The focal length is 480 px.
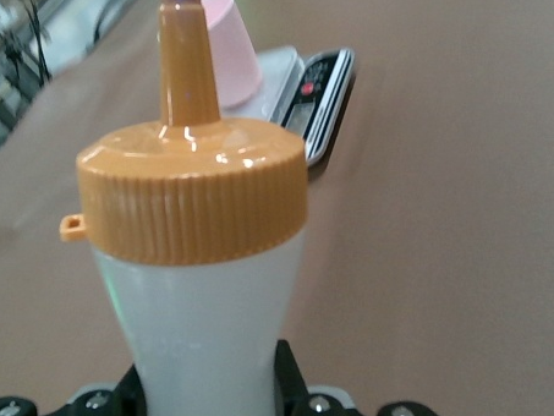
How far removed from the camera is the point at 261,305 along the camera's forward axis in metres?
0.109

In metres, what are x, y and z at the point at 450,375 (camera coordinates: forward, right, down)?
(0.258, 0.092, 0.089)

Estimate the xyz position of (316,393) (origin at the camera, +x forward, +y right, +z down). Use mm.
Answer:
(123, 10, 47)

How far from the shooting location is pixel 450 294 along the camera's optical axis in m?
0.284

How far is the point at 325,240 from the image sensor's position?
35.0cm

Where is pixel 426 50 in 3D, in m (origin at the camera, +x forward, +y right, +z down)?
(0.429, 0.135, -0.142)

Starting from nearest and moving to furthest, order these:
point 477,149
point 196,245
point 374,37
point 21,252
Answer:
point 196,245 → point 477,149 → point 374,37 → point 21,252

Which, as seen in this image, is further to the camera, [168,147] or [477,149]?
[477,149]

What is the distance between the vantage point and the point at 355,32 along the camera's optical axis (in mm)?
499

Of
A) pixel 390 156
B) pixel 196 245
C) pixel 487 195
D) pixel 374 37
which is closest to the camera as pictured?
pixel 196 245

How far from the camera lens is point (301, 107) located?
0.424m

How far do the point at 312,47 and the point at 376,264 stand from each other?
29.5cm

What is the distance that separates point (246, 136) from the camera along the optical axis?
0.344 feet

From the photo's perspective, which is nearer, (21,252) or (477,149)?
(477,149)

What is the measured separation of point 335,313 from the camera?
31.0cm

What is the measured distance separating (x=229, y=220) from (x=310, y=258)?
0.843ft

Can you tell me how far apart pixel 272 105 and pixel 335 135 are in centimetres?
6.3

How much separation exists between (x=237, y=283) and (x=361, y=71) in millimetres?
391

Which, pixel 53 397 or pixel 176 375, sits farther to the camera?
pixel 53 397

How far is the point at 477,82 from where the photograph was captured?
0.377 m

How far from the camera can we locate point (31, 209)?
1.931ft

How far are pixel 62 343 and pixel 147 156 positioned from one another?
37.6cm

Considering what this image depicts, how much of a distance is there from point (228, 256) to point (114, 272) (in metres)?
0.027
